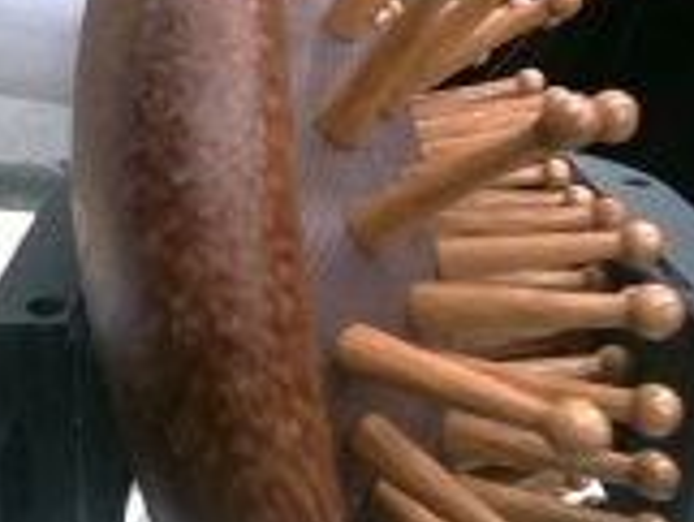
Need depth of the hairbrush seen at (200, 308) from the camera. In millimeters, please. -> 65mm
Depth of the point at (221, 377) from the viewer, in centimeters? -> 6.4cm
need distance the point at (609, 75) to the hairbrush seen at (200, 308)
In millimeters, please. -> 1433mm
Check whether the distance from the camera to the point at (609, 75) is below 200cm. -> Yes
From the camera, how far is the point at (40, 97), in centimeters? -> 163.4cm
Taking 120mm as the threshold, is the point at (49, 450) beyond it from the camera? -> No
